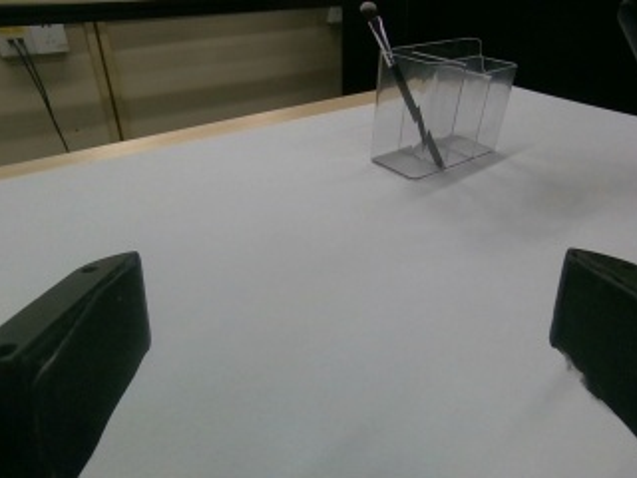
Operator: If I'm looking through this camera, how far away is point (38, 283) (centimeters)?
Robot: ~25.4 centimeters.
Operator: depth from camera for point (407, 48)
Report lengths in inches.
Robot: ~15.0 inches.
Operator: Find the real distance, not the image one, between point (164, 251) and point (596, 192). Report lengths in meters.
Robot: ~0.358 meters.
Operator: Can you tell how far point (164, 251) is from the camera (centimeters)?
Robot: ~28.5 centimeters.
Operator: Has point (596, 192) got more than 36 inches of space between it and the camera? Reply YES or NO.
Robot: NO.
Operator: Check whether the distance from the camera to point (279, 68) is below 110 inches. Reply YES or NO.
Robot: YES.
